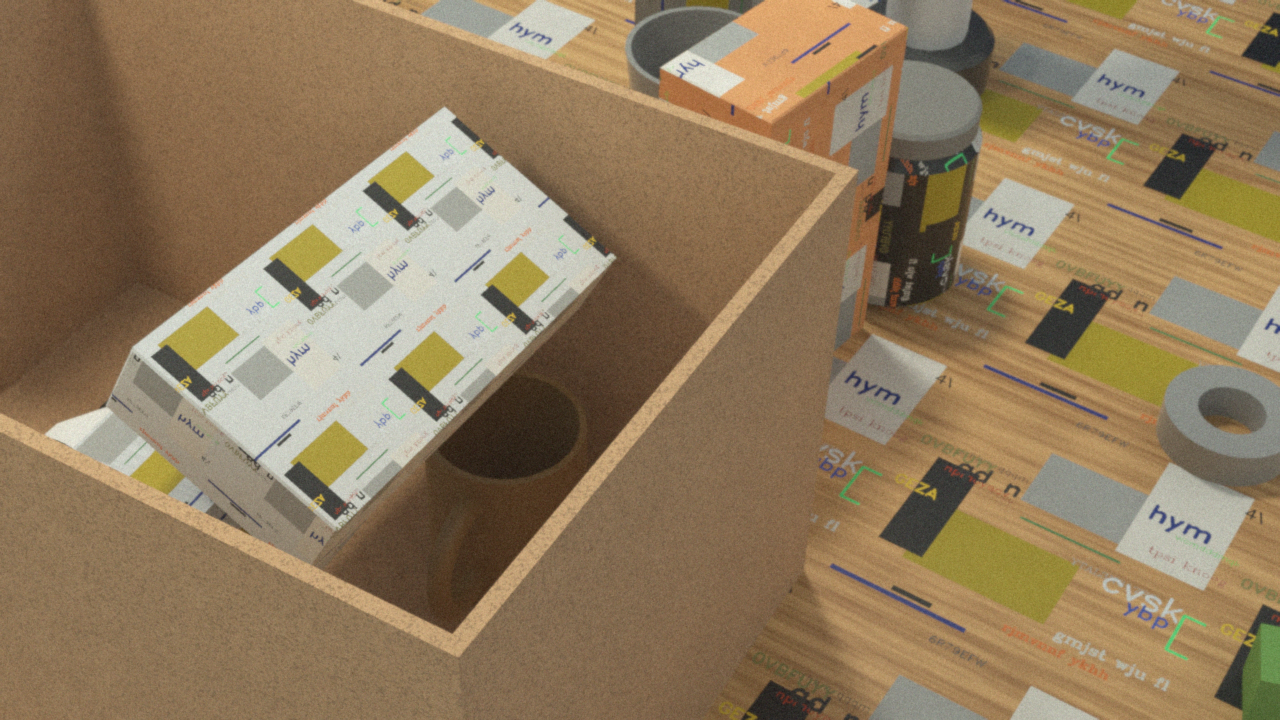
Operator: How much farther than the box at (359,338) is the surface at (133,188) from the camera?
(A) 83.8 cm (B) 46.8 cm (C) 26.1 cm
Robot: C
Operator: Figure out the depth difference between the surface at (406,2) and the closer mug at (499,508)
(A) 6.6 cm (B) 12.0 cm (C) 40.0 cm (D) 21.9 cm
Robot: C
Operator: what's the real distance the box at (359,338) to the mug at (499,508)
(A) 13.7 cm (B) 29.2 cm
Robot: A
